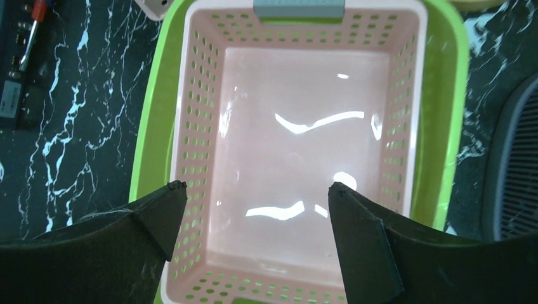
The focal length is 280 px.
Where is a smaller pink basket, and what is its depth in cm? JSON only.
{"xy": [299, 93], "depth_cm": 31.7}
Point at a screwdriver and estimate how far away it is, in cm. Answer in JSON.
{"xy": [38, 16], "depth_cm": 37.2}
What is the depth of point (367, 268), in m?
0.093
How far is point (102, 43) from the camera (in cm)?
37.1
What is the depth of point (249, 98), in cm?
32.9
